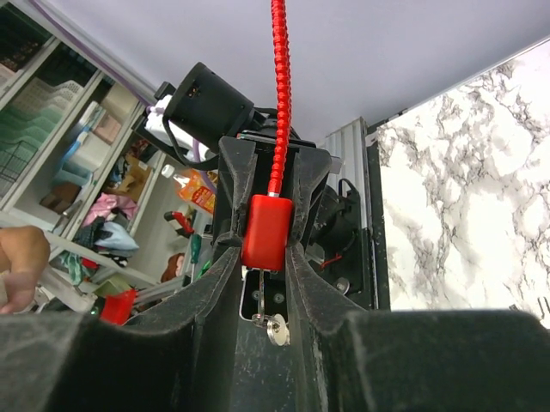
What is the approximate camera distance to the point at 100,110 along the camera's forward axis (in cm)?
226.4

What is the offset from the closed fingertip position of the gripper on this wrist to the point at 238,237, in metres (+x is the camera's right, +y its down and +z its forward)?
(-0.013, -0.005, 0.014)

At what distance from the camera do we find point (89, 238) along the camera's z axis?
6.186 feet

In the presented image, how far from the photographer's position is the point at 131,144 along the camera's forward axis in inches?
100.42

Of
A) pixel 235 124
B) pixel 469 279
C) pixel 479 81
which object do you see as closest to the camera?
pixel 235 124

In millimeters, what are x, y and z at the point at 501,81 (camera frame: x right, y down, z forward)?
(355, -199, 528)

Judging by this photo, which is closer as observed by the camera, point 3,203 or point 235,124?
point 235,124

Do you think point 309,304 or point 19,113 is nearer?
point 309,304

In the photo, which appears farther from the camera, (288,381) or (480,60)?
(480,60)

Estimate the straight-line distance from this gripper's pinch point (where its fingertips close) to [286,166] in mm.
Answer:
79

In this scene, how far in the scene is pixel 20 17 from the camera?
1915 millimetres

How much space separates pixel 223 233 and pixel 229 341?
4.49 inches

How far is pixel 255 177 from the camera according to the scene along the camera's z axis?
0.218m

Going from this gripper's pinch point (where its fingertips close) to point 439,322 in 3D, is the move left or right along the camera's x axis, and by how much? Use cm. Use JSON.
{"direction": "right", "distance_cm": 2.2}

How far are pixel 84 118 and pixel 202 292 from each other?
2.468m

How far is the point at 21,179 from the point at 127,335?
2.222 metres

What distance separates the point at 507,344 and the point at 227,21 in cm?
65.7

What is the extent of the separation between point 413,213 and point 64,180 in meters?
2.201

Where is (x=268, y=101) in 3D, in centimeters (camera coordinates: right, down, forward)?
(-1.8, -22.5, 71.4)

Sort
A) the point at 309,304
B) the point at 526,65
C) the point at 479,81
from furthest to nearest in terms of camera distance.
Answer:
1. the point at 479,81
2. the point at 526,65
3. the point at 309,304

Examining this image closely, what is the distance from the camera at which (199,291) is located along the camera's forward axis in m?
0.092

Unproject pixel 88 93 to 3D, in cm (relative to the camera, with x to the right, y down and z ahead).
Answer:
(-126.0, -76.3, 223.6)

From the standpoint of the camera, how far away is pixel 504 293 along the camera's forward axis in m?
0.382

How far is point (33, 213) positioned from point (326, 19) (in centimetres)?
205.7

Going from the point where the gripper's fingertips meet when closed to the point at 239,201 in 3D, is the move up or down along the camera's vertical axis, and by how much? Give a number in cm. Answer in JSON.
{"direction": "up", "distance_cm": 2.3}

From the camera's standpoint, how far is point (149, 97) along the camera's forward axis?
704mm

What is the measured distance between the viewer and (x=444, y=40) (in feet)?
1.896
